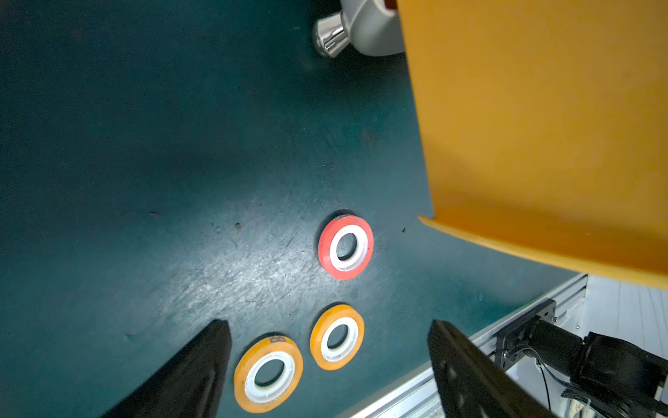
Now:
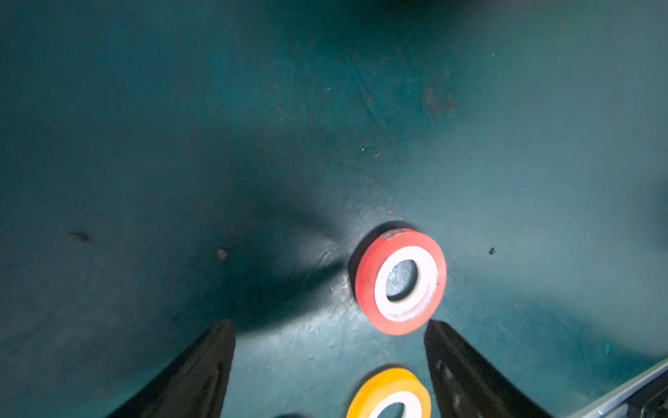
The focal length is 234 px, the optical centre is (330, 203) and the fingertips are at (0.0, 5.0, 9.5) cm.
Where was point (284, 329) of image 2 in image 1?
[273, 276]
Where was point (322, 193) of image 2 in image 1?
[299, 191]
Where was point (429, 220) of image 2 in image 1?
[364, 209]
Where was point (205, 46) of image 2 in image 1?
[233, 104]
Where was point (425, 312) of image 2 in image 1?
[360, 266]
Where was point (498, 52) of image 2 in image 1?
[406, 107]
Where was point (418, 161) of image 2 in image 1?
[357, 172]
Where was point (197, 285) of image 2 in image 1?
[222, 245]
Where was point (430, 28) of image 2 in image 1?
[365, 93]
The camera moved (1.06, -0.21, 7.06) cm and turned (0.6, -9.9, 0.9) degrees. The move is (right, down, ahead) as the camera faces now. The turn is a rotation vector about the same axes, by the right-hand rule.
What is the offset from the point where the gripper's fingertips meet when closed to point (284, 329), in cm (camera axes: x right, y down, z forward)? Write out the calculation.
In image 1: (273, 276)
Lens distortion: small
With the camera's turn undone = (273, 276) rotated by (-0.6, 9.9, -0.9) degrees = (316, 277)
Disparity in y = 277 − 329 = -52 px
Pixels from centre = 277 − 203 = 74 px
Depth = (focal length × move down − pixels from centre × move ahead) / disparity = (234 × (-0.21) − 74 × 7.06) / (-52) = (-49.14 − 522.44) / (-52) = -571.58 / (-52) = 11.0 cm
Right of the camera ≈ -2.2 cm
Down from the camera ≈ 5.6 cm
From the fingertips = (right, down, depth) − fingertips = (-2.2, 5.6, 11.0) − (0.0, 5.0, 9.5) = (-2.2, 0.6, 1.5) cm
Would closing now pinch that exact spot? maybe
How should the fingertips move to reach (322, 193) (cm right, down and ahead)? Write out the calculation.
In image 1: (299, 191)
Lens distortion: small, but non-square pixels can throw off triangulation
Depth by eye ≈ 10.8 cm
Right of the camera = (x − centre x) × depth / focal length = (322 − 330) × 10.8 / 234 = -0.4 cm
Down from the camera = (y − centre y) × depth / focal length = (193 − 203) × 10.8 / 234 = -0.5 cm
From the fingertips = (right, down, depth) − fingertips = (-0.4, -0.5, 10.8) − (0.0, 5.0, 9.5) = (-0.4, -5.5, 1.3) cm
Would closing now pinch that exact spot? no
